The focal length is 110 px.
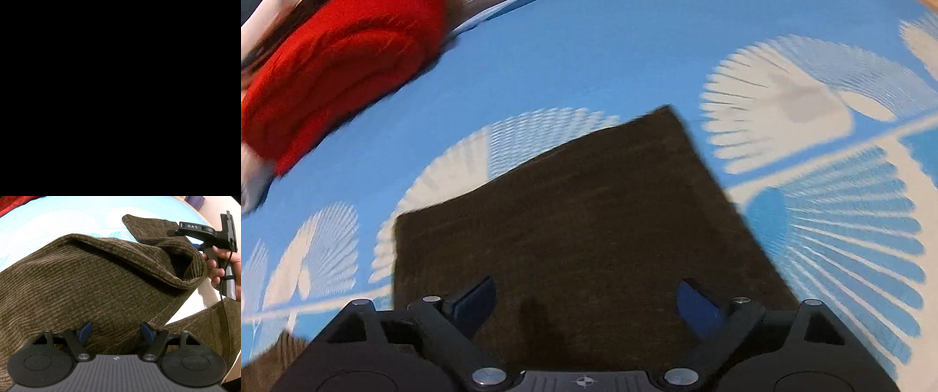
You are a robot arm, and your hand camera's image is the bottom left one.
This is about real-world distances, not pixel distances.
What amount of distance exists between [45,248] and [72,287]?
0.117 m

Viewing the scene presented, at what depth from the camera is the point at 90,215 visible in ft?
0.874

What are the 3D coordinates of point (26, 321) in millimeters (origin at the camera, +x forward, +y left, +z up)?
(125, 135, -37)

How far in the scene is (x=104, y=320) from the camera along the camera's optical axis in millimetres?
156

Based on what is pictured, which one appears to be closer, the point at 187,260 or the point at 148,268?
the point at 148,268

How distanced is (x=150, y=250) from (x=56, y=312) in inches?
7.44

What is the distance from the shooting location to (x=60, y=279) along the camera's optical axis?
164 mm

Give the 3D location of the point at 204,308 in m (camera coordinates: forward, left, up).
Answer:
(0.221, -0.220, -0.028)

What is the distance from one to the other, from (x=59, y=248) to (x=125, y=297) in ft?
0.529

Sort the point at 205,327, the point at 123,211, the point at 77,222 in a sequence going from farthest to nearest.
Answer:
the point at 123,211 > the point at 77,222 > the point at 205,327

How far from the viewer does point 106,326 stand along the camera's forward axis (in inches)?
6.13

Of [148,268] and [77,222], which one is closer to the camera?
[148,268]

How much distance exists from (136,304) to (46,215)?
1.334 ft

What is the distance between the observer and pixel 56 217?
0.808 ft

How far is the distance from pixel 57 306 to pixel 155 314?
0.512ft

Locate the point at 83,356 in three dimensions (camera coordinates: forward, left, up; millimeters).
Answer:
(61, 21, -37)

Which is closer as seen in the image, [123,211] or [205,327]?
[205,327]

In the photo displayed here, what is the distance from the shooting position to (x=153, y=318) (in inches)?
7.06

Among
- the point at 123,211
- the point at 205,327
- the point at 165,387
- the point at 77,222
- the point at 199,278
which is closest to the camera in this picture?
the point at 165,387

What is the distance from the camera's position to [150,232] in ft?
0.848

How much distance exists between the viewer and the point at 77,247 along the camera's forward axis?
0.642ft

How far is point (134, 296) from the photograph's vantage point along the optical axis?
180 mm

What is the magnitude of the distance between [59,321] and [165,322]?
169mm
